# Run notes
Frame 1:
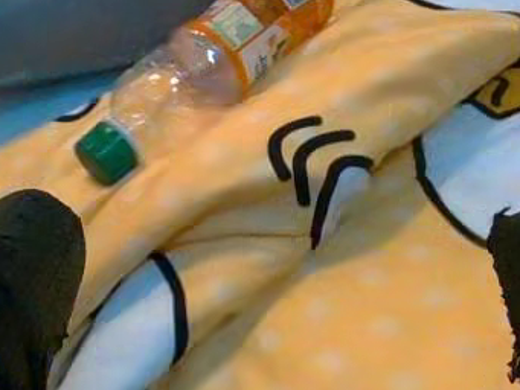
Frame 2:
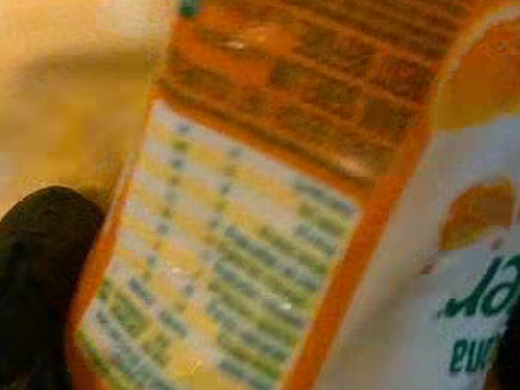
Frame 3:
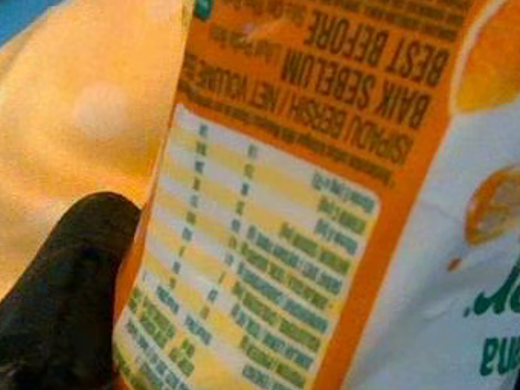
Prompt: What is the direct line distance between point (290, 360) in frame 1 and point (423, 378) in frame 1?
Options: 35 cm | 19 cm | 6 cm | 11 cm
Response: 6 cm

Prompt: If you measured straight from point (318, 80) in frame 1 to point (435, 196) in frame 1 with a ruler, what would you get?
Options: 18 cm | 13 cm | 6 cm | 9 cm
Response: 9 cm

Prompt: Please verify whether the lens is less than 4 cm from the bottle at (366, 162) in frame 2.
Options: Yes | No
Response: No

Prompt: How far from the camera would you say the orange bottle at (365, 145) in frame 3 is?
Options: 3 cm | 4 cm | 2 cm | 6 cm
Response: 6 cm

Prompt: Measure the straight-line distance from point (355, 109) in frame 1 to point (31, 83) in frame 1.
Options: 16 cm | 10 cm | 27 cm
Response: 27 cm

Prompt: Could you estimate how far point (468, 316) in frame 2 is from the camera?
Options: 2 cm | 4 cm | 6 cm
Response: 6 cm

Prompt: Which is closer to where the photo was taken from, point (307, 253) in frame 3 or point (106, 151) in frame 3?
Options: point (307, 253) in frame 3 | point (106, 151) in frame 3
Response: point (307, 253) in frame 3

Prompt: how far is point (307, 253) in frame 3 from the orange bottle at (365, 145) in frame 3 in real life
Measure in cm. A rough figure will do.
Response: 1 cm.

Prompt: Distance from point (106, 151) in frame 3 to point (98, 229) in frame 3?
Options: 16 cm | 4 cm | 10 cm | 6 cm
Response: 4 cm

